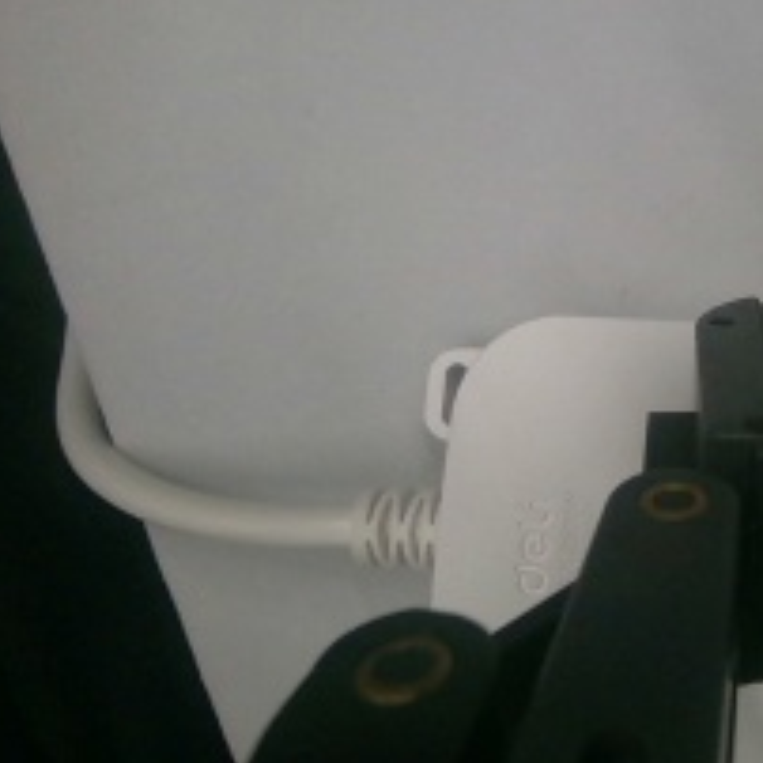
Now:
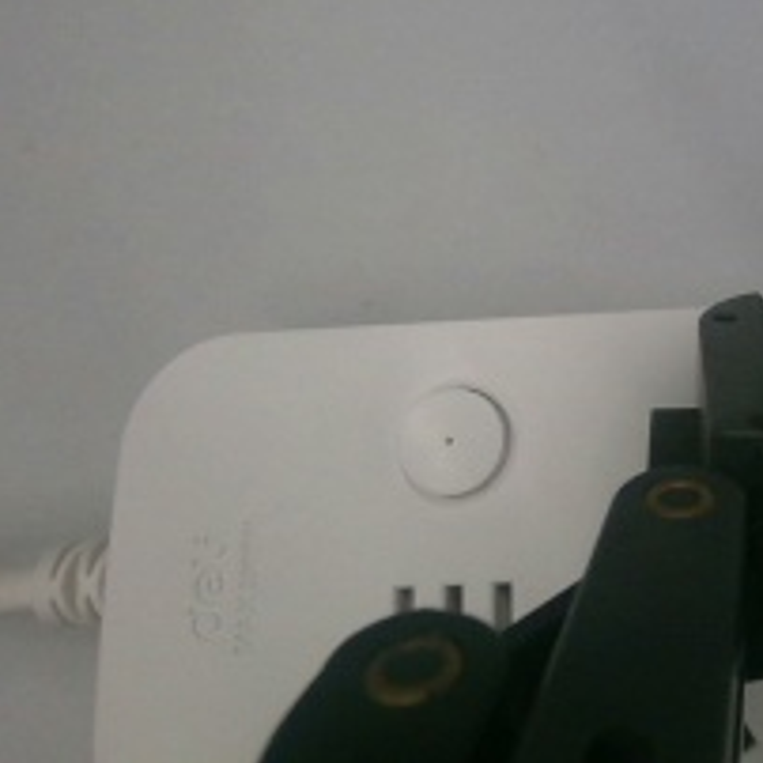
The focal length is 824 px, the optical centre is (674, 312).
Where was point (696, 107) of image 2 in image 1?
out of view
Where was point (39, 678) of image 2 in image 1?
[311, 606]
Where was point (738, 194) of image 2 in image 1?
out of view
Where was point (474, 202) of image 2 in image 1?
[728, 207]
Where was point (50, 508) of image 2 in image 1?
[323, 453]
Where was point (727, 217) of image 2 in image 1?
out of view
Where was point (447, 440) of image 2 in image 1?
hidden
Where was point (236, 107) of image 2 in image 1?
[506, 94]
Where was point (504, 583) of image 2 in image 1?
out of view
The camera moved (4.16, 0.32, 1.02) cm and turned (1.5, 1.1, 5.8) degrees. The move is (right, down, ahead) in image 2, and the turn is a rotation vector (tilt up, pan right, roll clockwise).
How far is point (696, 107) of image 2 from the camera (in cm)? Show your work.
Same point in image 1: out of view, so can't triangulate
Estimated depth: about 15.1 cm
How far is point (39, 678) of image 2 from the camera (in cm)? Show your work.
Same point in image 1: (311, 606)
Lens distortion: small
Without the rotation = (311, 606) rotated by (-1.5, -1.1, -5.8) degrees = (321, 670)
Disparity in x = 321 - 39 = 282 px
Pixels from centre = 321 - 674 = -353 px
Depth = (focal length * move right - pixels from centre * move ahead) / disparity = (824 * 4.16 - (-353) * 1.02) / 282 = (3427.84 - (-360.06)) / 282 = 3787.9 / 282 = 13.4 cm
